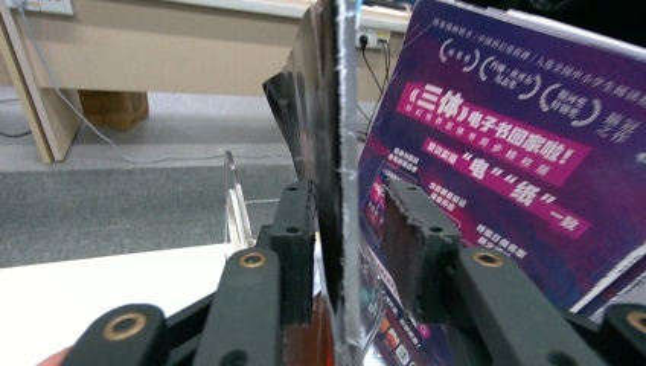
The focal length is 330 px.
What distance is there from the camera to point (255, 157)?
1.713m

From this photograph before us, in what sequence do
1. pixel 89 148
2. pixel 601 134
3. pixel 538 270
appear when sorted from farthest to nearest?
pixel 89 148 > pixel 538 270 > pixel 601 134

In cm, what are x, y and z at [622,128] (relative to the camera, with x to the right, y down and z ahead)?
(13.3, -2.4, 14.6)

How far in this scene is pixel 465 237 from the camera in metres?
0.216

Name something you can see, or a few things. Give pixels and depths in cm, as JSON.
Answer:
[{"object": "purple cover", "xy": [494, 166], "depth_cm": 19.9}]

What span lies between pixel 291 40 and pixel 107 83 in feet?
2.451

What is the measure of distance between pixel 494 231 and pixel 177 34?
136.9 cm

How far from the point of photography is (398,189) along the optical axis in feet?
0.343

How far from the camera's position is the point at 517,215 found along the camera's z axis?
187mm

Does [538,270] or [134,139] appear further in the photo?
[134,139]

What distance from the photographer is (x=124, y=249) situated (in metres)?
1.108

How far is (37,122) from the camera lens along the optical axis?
1.271 meters

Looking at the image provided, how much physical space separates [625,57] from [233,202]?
0.715ft

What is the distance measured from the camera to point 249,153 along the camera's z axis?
1.729m

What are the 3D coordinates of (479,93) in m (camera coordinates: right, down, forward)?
(0.098, -0.056, 0.207)

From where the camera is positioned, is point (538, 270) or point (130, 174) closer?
point (538, 270)

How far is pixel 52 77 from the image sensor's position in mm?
1208

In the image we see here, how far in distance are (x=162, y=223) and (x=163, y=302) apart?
1.043 m
